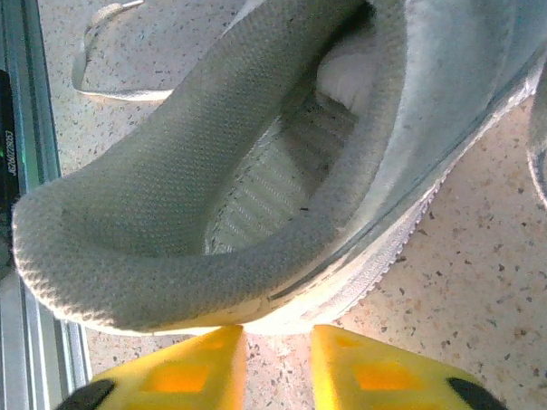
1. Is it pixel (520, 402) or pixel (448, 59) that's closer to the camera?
pixel (448, 59)
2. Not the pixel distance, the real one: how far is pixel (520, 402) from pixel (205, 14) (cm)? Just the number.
25.8
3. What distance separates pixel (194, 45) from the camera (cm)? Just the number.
23.0
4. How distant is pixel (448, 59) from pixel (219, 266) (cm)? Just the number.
6.7
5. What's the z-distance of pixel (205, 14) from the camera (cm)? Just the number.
23.3
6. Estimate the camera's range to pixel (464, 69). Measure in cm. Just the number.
8.0
